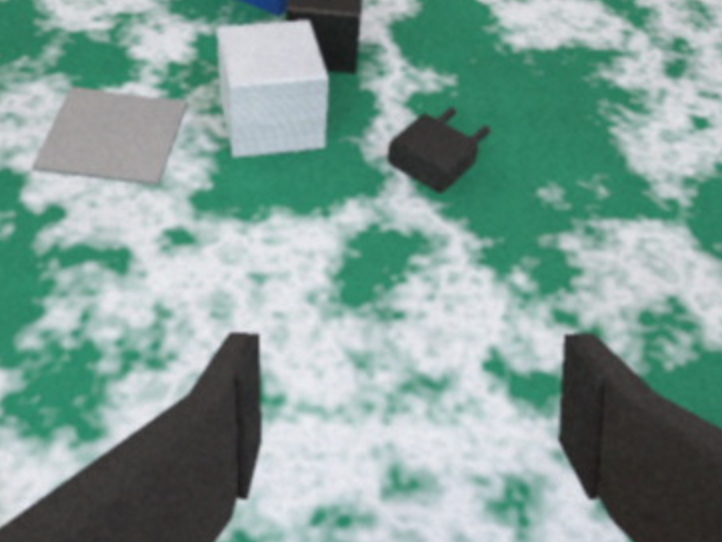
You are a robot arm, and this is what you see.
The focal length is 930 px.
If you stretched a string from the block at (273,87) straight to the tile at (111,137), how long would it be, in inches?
Around 3 in.
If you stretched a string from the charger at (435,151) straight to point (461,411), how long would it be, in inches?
Around 5 in.
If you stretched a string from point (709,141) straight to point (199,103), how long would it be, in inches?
Around 10 in.
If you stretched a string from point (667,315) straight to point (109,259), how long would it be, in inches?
Around 9 in.
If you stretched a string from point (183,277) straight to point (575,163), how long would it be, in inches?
Around 7 in.
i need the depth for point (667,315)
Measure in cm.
Approximately 37 cm.
